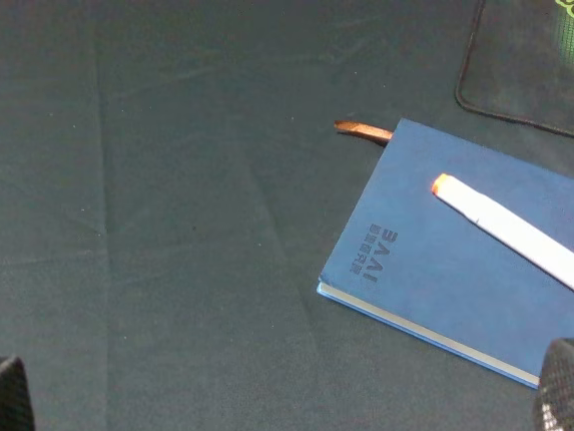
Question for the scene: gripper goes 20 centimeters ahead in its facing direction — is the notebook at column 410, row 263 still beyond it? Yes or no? Yes
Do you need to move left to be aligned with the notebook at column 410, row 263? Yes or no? No
